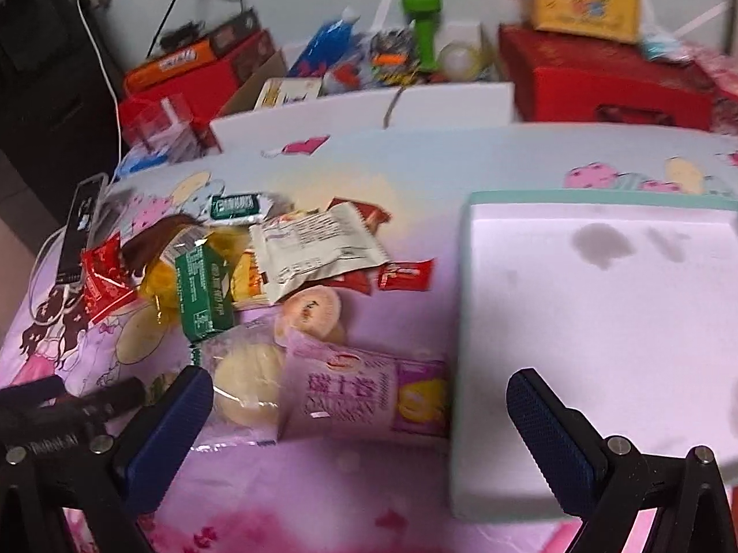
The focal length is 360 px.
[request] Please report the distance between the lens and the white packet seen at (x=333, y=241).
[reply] 0.245 m.
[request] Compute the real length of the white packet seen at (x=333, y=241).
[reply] 0.085 m.
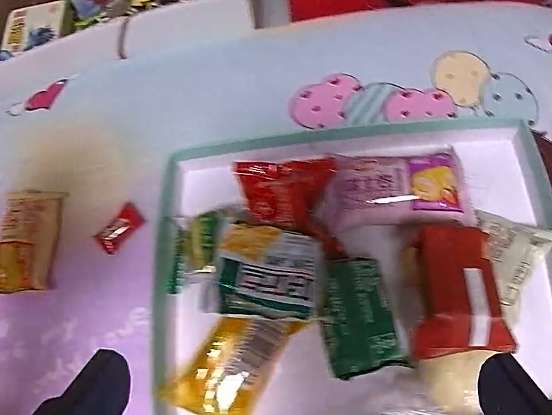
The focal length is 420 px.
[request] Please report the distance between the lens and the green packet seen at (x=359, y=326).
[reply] 0.251 m.
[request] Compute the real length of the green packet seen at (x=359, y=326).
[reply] 0.072 m.
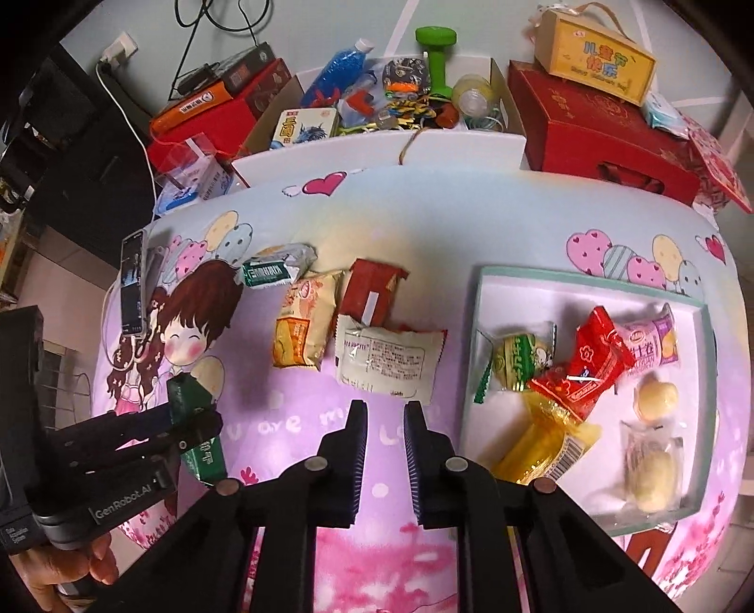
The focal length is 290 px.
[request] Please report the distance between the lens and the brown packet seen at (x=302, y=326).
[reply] 0.241 m.
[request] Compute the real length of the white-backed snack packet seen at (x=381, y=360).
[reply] 0.081 m.
